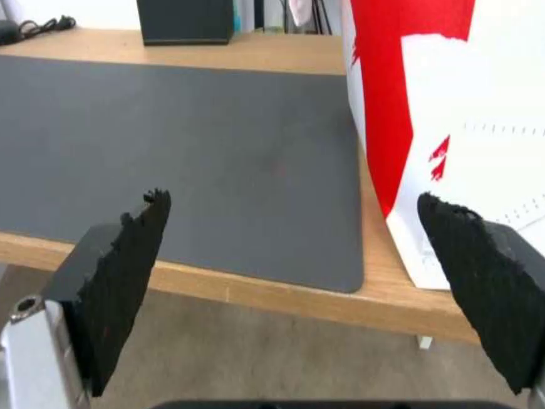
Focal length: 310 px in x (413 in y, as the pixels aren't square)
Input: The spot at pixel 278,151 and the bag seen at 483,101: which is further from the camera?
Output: spot at pixel 278,151
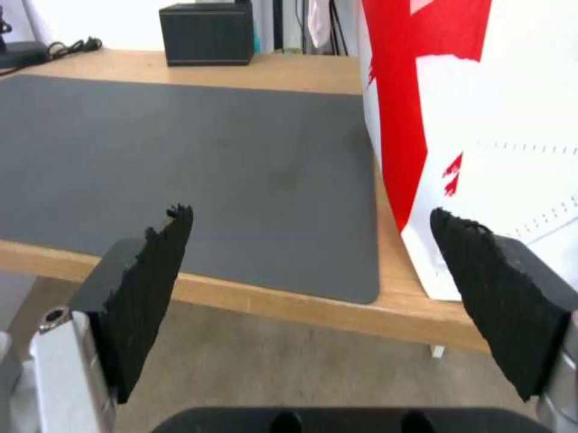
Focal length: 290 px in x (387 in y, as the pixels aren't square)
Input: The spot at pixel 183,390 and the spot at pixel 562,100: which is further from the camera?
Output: spot at pixel 183,390
